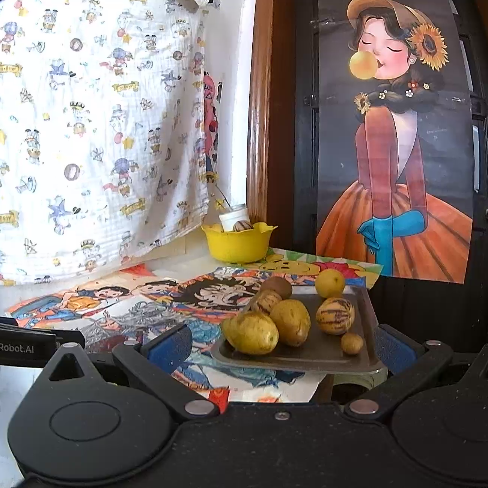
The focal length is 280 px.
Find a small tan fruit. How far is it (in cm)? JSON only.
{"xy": [351, 343], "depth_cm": 31.0}
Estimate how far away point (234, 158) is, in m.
0.906
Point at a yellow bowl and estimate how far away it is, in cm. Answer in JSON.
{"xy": [246, 246], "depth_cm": 73.3}
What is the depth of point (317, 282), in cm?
50.3
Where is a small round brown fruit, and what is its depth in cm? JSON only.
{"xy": [274, 282], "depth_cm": 48.1}
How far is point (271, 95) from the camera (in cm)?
83.5
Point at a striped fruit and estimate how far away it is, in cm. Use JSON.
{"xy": [334, 315], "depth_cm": 35.1}
